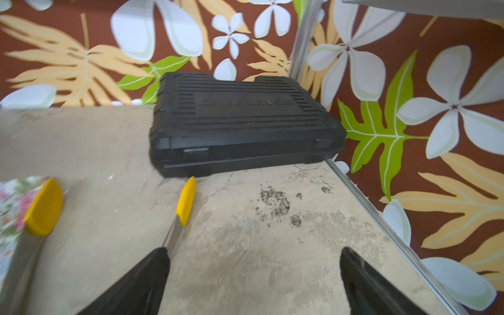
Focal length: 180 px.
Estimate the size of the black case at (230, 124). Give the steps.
Actual size: about 34.7 cm
Opposite edges: (153, 124), (340, 124)
Size in pixels = 340 - 153 = 187 px
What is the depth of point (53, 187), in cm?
22.9
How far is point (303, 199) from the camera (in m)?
0.311
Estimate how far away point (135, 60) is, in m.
0.422
